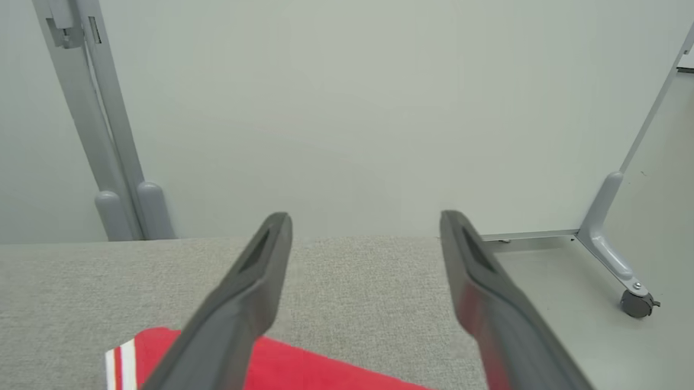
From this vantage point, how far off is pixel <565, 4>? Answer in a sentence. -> The depth is 0.557 meters.
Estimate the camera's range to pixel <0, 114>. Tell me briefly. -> About 0.514 meters from the camera.
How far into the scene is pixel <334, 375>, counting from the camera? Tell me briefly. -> 0.192 meters or so.
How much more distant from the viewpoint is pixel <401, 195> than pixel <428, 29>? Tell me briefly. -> Roughly 0.176 meters.
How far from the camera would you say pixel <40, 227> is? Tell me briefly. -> About 0.626 meters.
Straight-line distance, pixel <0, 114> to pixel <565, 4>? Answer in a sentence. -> My estimate is 0.836 meters.
